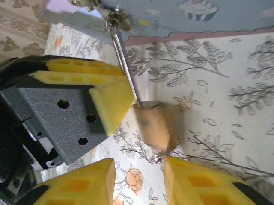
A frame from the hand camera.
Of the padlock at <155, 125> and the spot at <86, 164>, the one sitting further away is the spot at <86, 164>.
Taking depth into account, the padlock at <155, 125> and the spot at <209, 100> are 34 mm apart.
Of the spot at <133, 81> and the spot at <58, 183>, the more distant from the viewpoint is the spot at <133, 81>.
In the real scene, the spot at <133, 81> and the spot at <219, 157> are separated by 66 mm, point to point.
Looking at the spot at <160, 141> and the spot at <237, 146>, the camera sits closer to the spot at <237, 146>.
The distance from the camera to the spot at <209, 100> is 92 mm.
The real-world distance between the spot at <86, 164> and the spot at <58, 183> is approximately 134 mm.
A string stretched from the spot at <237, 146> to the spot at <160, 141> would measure 40 mm.
